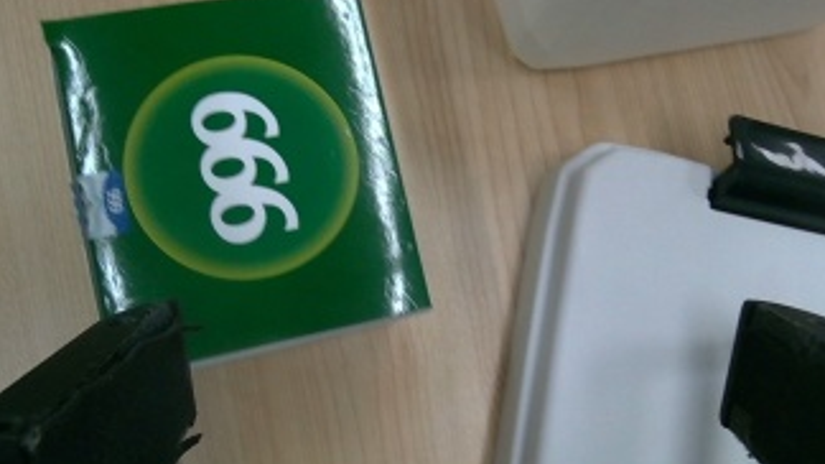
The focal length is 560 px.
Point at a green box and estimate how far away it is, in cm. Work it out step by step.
Location: (243, 205)
Endpoints: (77, 203), (388, 136)
Apparent span = √((388 − 77)² + (203 − 136)²) = 318 px
Actual span ≈ 7.4 cm
Depth = focal length × actual span / apparent span = 560 × 7.4 / 318 = 13.0 cm
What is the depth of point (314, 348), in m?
0.203
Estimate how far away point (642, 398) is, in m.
0.192
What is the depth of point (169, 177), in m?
0.128
